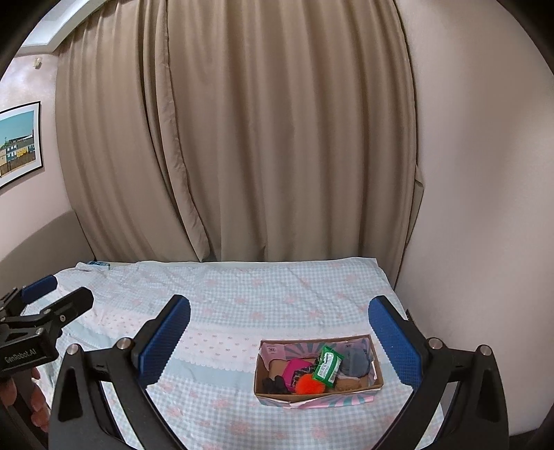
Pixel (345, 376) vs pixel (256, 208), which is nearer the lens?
Pixel (345, 376)
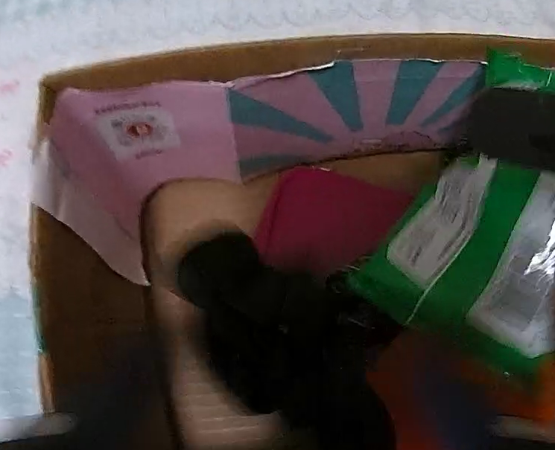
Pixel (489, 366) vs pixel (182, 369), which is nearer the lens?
Pixel (489, 366)
